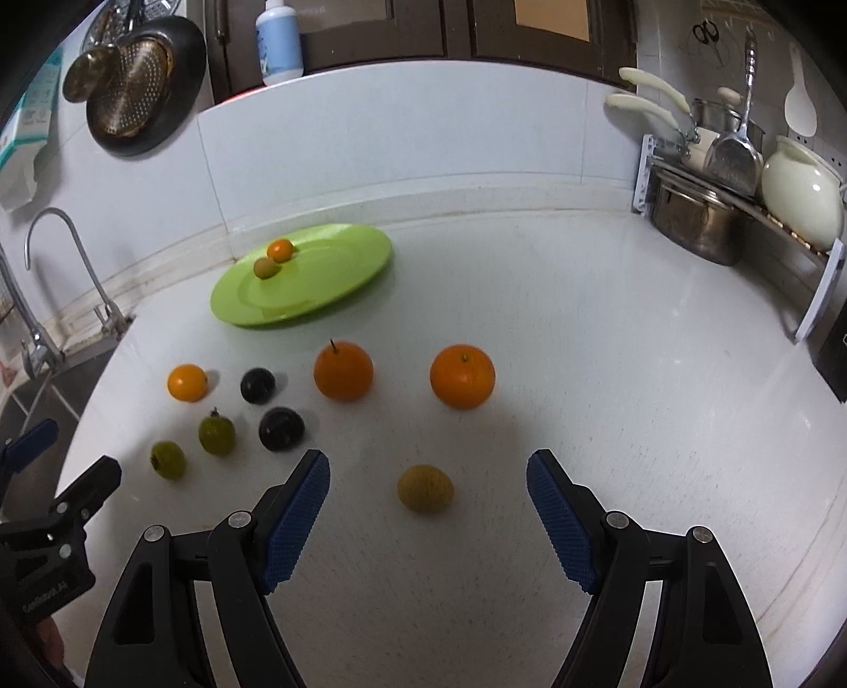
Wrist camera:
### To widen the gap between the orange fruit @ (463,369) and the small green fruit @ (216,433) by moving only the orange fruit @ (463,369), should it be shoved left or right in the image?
Right.

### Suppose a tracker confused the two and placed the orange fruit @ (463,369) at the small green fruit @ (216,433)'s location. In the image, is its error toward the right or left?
Left.

